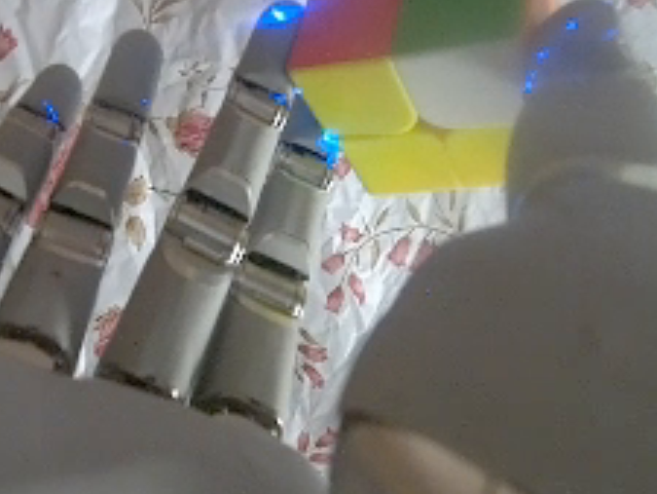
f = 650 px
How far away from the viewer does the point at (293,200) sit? About 137 mm
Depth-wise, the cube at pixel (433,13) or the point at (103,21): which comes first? The cube at pixel (433,13)
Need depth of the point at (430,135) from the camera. About 138 mm
